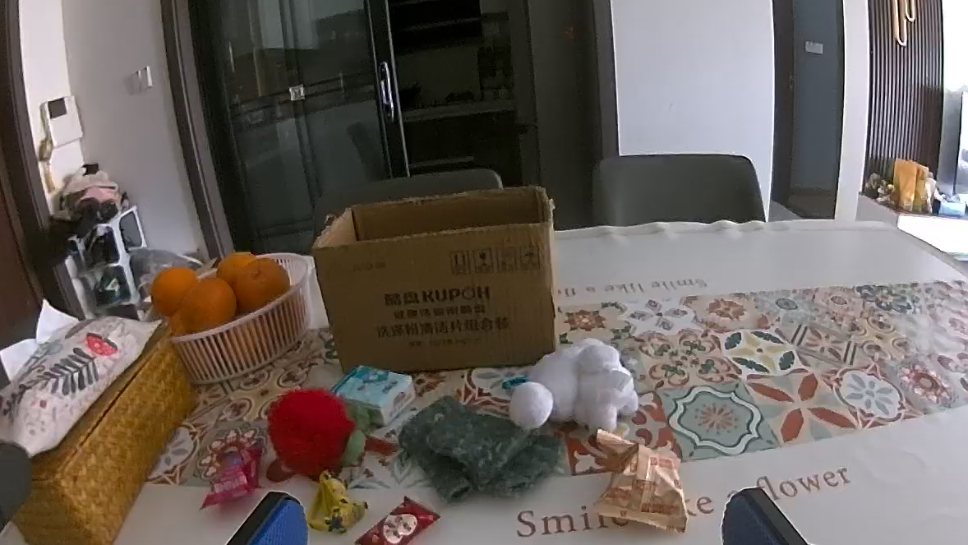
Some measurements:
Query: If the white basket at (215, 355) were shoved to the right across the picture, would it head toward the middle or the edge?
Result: the middle
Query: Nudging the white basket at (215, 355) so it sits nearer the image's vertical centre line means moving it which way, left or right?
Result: right
